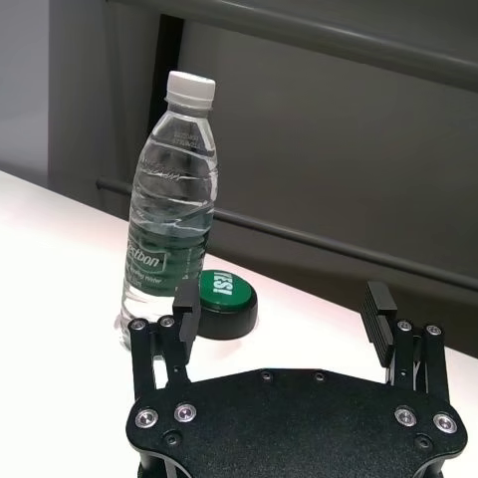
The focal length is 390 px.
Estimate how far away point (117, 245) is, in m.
0.485
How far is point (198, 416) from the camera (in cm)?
10.3
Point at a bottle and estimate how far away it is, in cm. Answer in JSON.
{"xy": [172, 199], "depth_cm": 25.5}
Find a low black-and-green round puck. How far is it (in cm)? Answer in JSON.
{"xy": [228, 299], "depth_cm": 37.3}
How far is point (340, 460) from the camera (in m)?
0.093
